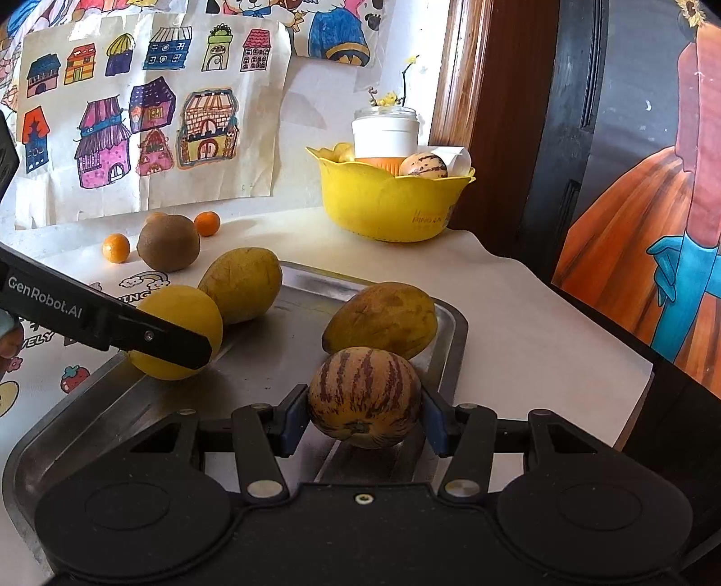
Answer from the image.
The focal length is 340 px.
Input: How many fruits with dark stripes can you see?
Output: You can see two fruits with dark stripes.
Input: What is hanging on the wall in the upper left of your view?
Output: It is a pale sheet with colorful drawings of little houses on it.
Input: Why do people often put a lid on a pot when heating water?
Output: A lid traps heat and steam, so the water boils faster.
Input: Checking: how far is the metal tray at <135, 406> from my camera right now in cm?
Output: 16.6 centimetres
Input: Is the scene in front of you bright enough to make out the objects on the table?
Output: Yes, the table is well lit and the objects on it are easy to make out.
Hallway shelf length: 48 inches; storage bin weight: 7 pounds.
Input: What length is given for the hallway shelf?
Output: 48 inches
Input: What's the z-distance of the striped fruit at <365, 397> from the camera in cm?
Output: 11.9 centimetres
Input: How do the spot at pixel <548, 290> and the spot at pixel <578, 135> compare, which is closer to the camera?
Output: The spot at pixel <548, 290>
